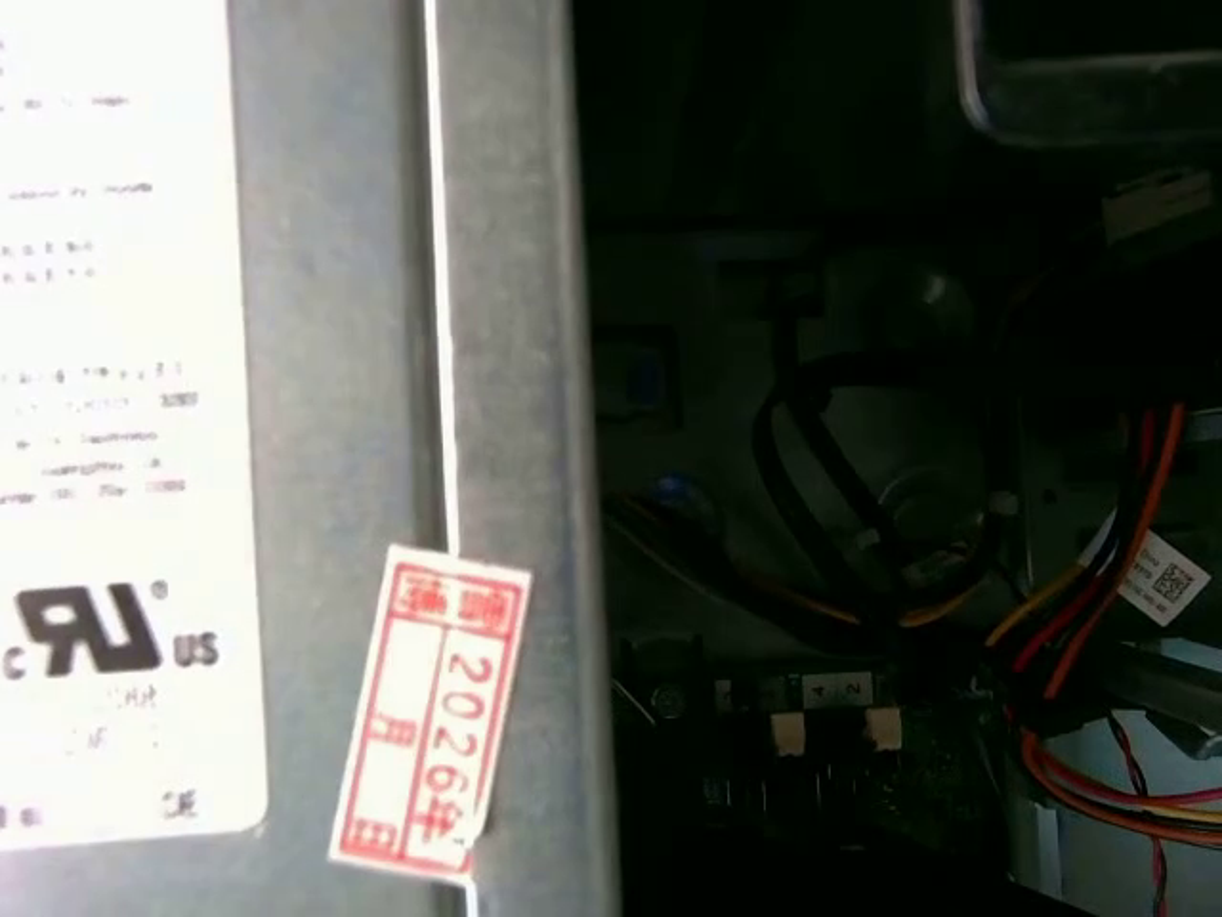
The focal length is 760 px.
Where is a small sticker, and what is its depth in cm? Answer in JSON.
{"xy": [451, 616], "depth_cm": 3.5}
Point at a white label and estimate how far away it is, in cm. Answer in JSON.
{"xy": [128, 612], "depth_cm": 3.5}
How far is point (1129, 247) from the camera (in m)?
0.153
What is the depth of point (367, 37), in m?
0.036
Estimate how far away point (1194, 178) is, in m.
0.144
